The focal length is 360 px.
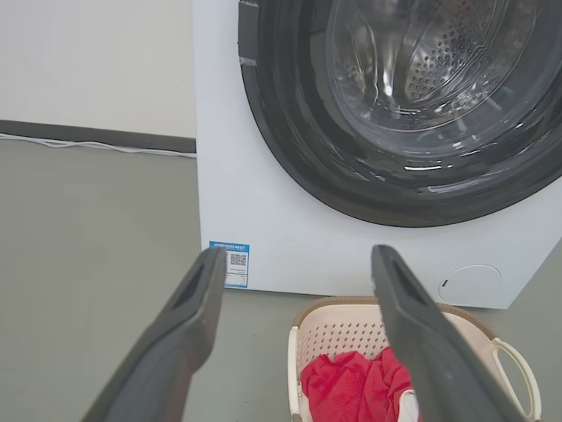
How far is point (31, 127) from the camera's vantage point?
1217 millimetres

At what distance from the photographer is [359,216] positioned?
59.2 cm

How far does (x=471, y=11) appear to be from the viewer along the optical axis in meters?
0.46

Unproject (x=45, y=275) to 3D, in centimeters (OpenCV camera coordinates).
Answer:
(-46.6, 12.8, 73.3)

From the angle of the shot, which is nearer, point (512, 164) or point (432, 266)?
point (512, 164)

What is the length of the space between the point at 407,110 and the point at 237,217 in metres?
0.34

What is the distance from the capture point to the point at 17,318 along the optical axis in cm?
64.9

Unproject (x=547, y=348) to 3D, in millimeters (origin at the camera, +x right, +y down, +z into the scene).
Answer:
(568, 293, 711)

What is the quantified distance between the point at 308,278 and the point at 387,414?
0.972ft

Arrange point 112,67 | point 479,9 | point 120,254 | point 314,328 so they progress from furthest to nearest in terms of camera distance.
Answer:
point 112,67 → point 120,254 → point 314,328 → point 479,9

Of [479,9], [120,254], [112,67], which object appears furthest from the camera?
[112,67]

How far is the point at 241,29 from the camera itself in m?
0.46

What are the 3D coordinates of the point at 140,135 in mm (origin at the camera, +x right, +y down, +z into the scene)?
(-446, -238, 1198)

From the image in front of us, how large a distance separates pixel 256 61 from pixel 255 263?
0.39m

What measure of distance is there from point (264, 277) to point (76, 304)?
0.35 meters

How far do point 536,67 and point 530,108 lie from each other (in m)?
0.06

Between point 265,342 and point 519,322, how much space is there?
560 millimetres

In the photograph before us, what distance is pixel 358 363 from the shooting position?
597 millimetres

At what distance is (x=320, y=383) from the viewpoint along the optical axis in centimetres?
58.0

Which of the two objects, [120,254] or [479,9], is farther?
[120,254]

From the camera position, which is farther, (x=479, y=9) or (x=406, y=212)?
(x=406, y=212)

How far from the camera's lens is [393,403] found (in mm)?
488

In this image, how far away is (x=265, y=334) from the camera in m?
0.68
